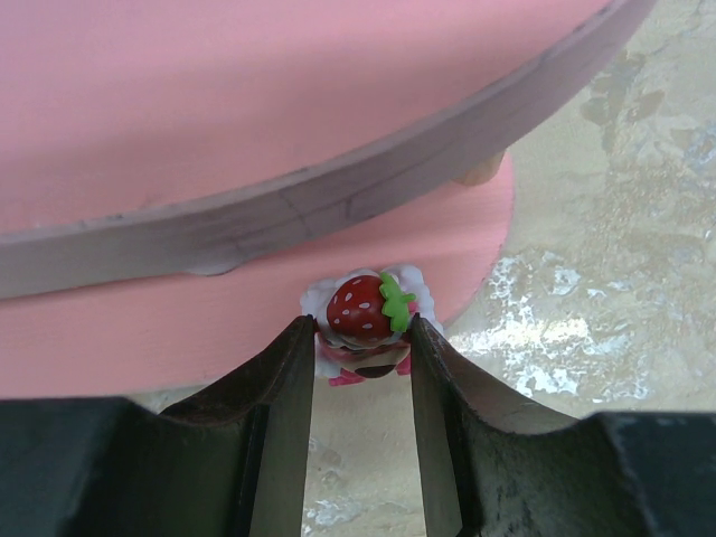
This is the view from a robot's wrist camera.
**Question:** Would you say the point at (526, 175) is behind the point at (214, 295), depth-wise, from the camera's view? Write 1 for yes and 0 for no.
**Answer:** 1

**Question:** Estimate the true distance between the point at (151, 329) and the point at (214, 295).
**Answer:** 1.4 in.

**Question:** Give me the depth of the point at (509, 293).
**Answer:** 9.1 in.

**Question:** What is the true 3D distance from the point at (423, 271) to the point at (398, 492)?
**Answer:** 4.2 in.

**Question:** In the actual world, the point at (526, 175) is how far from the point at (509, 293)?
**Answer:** 2.8 in.

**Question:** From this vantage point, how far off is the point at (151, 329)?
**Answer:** 8.4 in.

